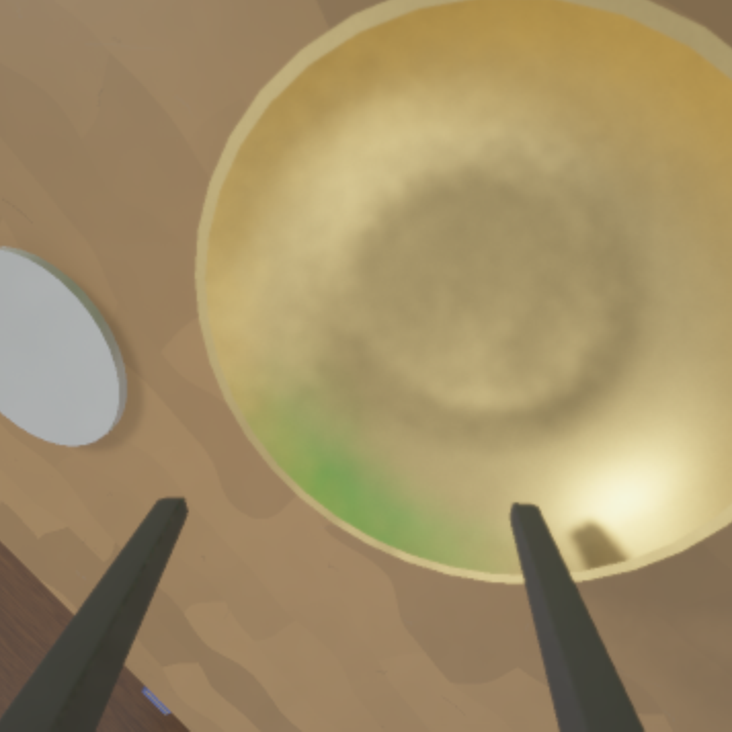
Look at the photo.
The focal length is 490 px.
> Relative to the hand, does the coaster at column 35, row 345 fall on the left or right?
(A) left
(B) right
(A) left
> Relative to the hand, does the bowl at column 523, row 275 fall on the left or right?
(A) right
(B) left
(A) right
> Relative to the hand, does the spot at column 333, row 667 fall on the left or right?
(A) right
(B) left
(B) left
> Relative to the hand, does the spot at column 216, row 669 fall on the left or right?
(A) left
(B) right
(A) left
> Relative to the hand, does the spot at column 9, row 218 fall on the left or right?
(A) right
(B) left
(B) left
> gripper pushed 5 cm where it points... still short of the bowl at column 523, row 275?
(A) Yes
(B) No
(B) No
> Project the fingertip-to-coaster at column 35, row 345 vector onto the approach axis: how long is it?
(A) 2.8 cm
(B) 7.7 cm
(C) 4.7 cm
(B) 7.7 cm
